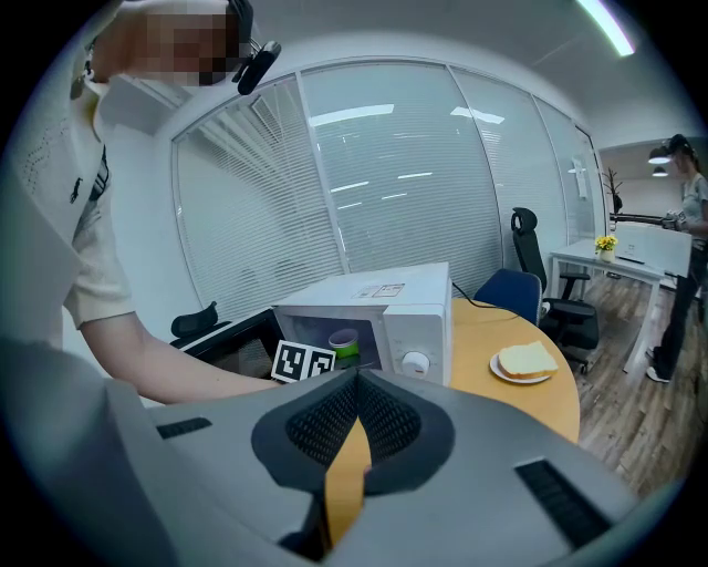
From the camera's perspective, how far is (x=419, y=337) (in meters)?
0.214

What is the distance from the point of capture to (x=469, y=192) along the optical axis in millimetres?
898

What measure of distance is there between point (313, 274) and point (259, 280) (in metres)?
0.370

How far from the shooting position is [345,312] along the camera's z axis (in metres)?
0.308

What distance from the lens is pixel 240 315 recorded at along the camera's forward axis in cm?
104.0

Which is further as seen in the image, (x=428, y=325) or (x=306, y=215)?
(x=306, y=215)

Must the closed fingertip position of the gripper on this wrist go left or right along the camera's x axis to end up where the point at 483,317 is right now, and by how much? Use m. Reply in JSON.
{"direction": "right", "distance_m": 0.521}

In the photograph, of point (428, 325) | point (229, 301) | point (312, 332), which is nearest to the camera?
point (428, 325)

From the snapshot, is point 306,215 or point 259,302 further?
point 259,302

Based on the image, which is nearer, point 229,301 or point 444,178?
point 444,178

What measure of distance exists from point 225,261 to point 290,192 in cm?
64.1

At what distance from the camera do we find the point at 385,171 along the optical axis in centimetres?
86.1

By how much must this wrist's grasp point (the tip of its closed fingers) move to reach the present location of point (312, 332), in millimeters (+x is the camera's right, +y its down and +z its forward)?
(-129, 97, 386)

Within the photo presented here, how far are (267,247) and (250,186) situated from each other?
0.410 meters

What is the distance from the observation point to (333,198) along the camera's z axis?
0.889 m

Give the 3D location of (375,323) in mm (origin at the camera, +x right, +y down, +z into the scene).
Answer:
(32, 68, 277)

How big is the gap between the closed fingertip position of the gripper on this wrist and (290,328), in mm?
414

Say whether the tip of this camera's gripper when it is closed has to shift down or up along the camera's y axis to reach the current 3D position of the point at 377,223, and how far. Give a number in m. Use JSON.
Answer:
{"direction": "up", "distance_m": 0.407}

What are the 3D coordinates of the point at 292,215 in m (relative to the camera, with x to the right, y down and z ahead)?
(-0.378, -0.406, 0.907)

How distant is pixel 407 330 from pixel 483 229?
3.872ft

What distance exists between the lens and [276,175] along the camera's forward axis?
33.25 inches

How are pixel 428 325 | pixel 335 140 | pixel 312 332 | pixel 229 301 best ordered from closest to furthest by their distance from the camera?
pixel 428 325
pixel 312 332
pixel 335 140
pixel 229 301

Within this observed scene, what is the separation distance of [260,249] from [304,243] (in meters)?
0.294

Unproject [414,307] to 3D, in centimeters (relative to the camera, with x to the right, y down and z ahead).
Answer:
(8.2, 3.3, 22.7)

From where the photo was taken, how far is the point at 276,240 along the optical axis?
0.938 meters

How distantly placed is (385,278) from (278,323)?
1.084 feet

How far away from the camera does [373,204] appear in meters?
0.906
